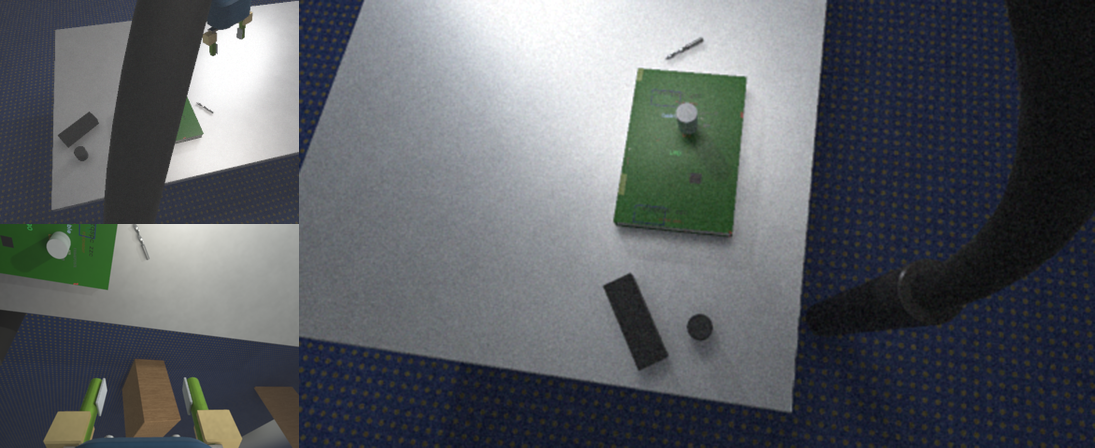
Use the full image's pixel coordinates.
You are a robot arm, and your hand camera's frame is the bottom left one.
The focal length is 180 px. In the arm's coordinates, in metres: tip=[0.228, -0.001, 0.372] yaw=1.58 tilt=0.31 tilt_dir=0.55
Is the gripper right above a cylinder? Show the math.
Cylinder: at (58, 245)
Going straight down, the gripper lands at: (121, 251)
Error right in the image ≈ -0.097 m
Error up in the image ≈ 0.040 m
Image right, in the arm's axes = (cos(yaw), sin(yaw)) = (cos(1.58), sin(1.58)) = (-0.009, 1.000)
Image up, in the arm's axes = (-sin(yaw), cos(yaw)) = (-1.000, -0.009)
Move = error right × image right + error up × image up = -0.097 × (-0.009, 1.000) + 0.040 × (-1.000, -0.009) = (-0.039, -0.097) m
New position = tip + move = (0.228, -0.001) + (-0.039, -0.097) = (0.189, -0.098) m
Length of the move = √((-0.039)² + (-0.097)²) = 0.105 m
Lined up (within 0.02 m)? 0.105 ≥ 0.02, so no
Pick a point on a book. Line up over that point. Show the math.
Book: at (71, 269)
Going straight down, the gripper lands at: (121, 251)
Error right in the image ≈ -0.099 m
Error up in the image ≈ -0.017 m
Image right, in the arm's axes = (cos(yaw), sin(yaw)) = (cos(1.58), sin(1.58)) = (-0.009, 1.000)
Image up, in the arm's axes = (-sin(yaw), cos(yaw)) = (-1.000, -0.009)
Move = error right × image right + error up × image up = -0.099 × (-0.009, 1.000) + (-0.017) × (-1.000, -0.009) = (0.018, -0.099) m
New position = tip + move = (0.228, -0.001) + (0.018, -0.099) = (0.246, -0.100) m
Length of the move = √(0.018² + (-0.099)²) = 0.101 m
Lined up before moving (within 0.02 m)? 0.101 ≥ 0.02, so no
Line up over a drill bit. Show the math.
Drill bit: at (142, 243)
Going straight down, the gripper lands at: (121, 251)
Error right in the image ≈ 0.043 m
Error up in the image ≈ 0.017 m
Image right, in the arm's axes = (cos(yaw), sin(yaw)) = (cos(1.58), sin(1.58)) = (-0.009, 1.000)
Image up, in the arm's axes = (-sin(yaw), cos(yaw)) = (-1.000, -0.009)
Move = error right × image right + error up × image up = 0.043 × (-0.009, 1.000) + 0.017 × (-1.000, -0.009) = (-0.017, 0.043) m
New position = tip + move = (0.228, -0.001) + (-0.017, 0.043) = (0.211, 0.042) m
Length of the move = √((-0.017)² + 0.043²) = 0.046 m
Lined up before moving (within 0.02 m)? 0.046 ≥ 0.02, so no
